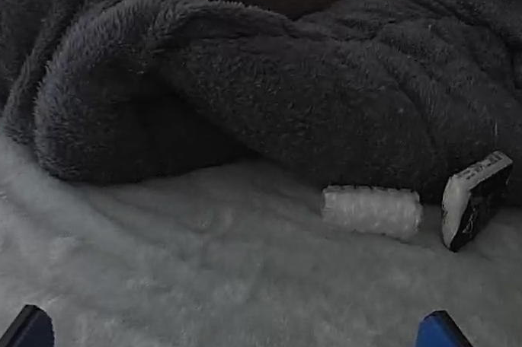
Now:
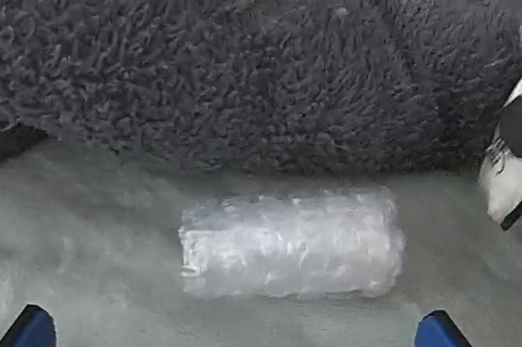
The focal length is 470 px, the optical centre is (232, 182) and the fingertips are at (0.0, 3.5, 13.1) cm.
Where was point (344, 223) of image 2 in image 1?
[394, 198]
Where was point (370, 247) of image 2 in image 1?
[405, 208]
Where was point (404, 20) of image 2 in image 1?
[431, 118]
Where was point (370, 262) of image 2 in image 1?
[405, 216]
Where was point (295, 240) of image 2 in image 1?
[373, 202]
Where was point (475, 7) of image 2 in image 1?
[470, 114]
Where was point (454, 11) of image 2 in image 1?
[458, 115]
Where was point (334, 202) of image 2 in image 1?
[391, 192]
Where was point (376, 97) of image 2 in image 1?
[415, 153]
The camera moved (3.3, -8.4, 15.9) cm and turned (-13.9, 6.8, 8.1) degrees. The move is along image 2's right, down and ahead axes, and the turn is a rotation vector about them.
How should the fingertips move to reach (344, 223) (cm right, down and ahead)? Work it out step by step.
Match in image 1: (394, 198)
Lens distortion: small
With the camera's turn undone = (394, 198) rotated by (13.9, -6.8, -8.1) degrees = (330, 65)
Parallax in y = 65 − 223 = -158 px
Pixels from centre = 65 − 182 = -117 px
Depth = (focal length × move down − pixels from centre × move ahead) ÷ parallax = (470 × (-8.4) − (-117) × 15.9) ÷ (-158) = (-3948 − (-1860.3)) ÷ (-158) = -2087.7 ÷ (-158) = 13.2 cm
Right of the camera = (x − centre x) × depth ÷ focal length = (344 − 232) × 13.2 ÷ 470 = 3.1 cm
Down from the camera = (y − centre y) × depth ÷ focal length = (223 − 182) × 13.2 ÷ 470 = 1.2 cm
From the fingertips = (right, down, depth) − fingertips = (3.1, 1.2, 13.2) − (0.0, 3.5, 13.1) = (3.1, -2.3, 0.1) cm
Would the fingertips close on that exact spot? no
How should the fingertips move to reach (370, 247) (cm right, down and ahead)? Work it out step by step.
Match in image 1: (405, 208)
Lens distortion: small
With the camera's turn undone = (405, 208) rotated by (13.9, -6.8, -8.1) degrees = (341, 74)
Parallax in y = 74 − 247 = -173 px
Pixels from centre = 74 − 182 = -108 px
Depth = (focal length × move down − pixels from centre × move ahead) ÷ parallax = (470 × (-8.4) − (-108) × 15.9) ÷ (-173) = (-3948 − (-1717.2)) ÷ (-173) = -2230.8 ÷ (-173) = 12.9 cm
Right of the camera ≈ 4.0 cm
Down from the camera ≈ 1.9 cm
From the fingertips = (right, down, depth) − fingertips = (4.0, 1.9, 12.9) − (0.0, 3.5, 13.1) = (4.0, -1.6, -0.2) cm
Would the fingertips close on that exact spot? maybe
